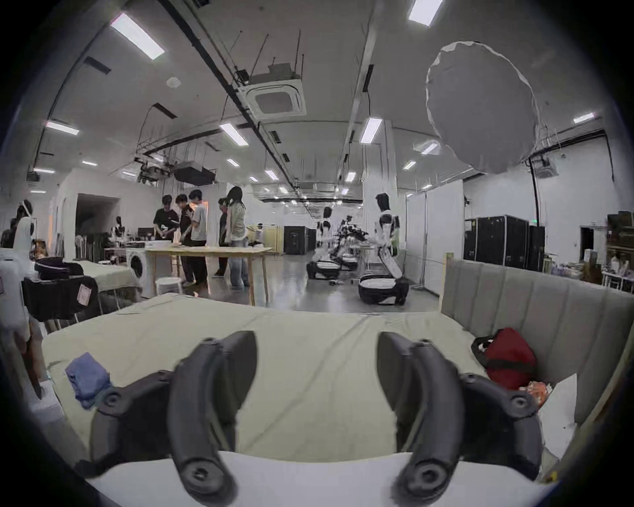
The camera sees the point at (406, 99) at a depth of 12.4 ft.
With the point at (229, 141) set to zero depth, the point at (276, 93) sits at -13.5 ft.
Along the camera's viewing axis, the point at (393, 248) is 8.3 ft out.
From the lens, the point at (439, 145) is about 19.2 ft away.
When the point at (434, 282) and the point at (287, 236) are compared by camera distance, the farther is the point at (287, 236).
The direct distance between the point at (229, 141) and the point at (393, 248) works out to 25.2 ft.
